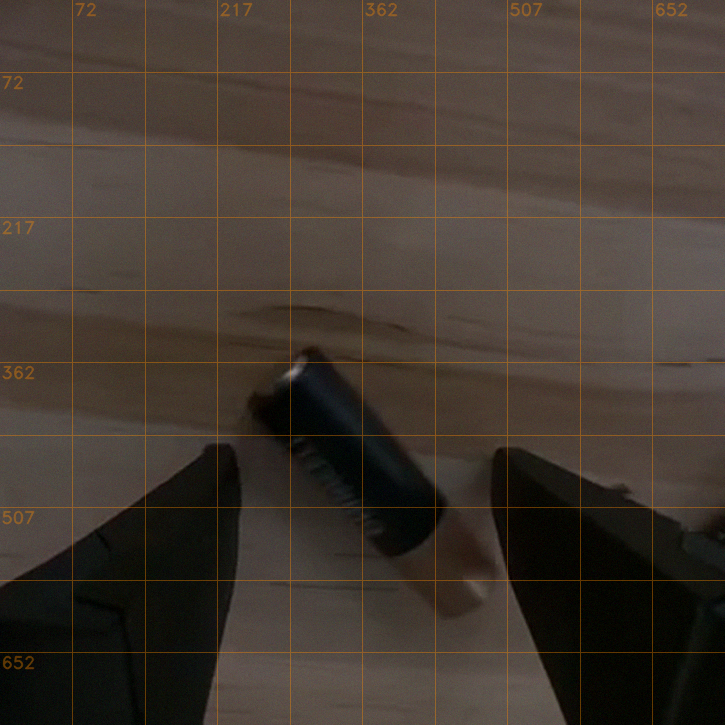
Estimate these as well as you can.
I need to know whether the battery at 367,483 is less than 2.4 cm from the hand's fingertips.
yes
